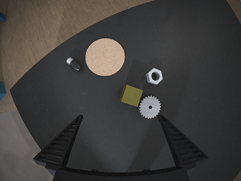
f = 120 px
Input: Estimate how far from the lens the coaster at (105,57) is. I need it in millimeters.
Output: I'd estimate 249 millimeters.
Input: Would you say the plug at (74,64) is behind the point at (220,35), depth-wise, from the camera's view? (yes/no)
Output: No
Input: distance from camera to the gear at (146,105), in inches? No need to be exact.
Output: Its depth is about 10 inches.
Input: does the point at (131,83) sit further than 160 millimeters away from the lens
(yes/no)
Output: Yes
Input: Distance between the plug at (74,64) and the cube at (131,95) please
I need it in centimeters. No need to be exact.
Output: Roughly 13 centimeters in a straight line.
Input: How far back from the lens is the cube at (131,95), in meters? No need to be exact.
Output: It's 0.22 meters away.
